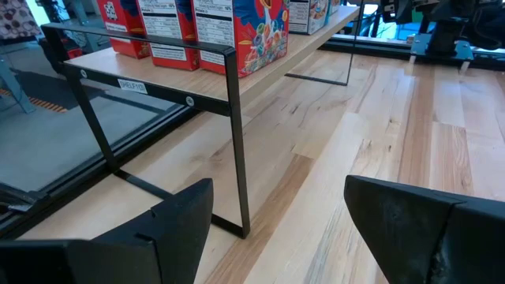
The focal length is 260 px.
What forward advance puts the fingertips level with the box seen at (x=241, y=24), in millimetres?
Around 96 millimetres forward.
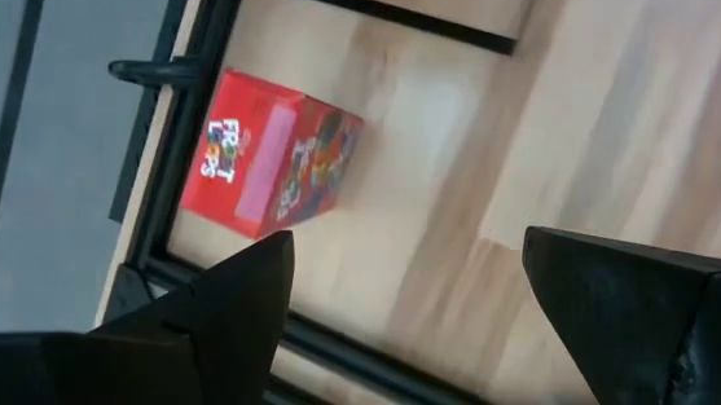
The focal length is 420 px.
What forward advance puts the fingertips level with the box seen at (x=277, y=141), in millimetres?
Around 91 millimetres forward.
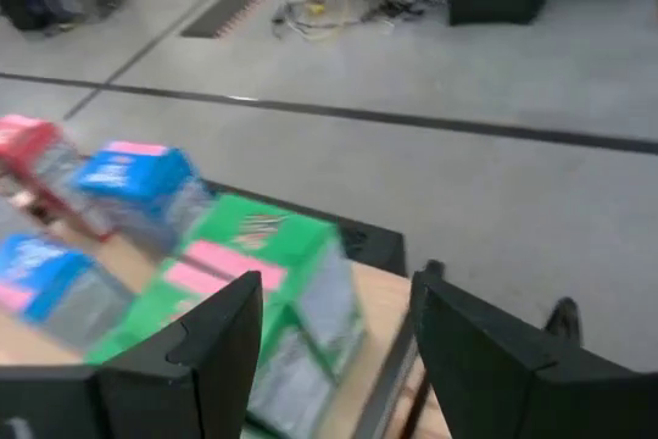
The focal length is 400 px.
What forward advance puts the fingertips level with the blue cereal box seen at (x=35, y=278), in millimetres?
Around 89 millimetres forward.
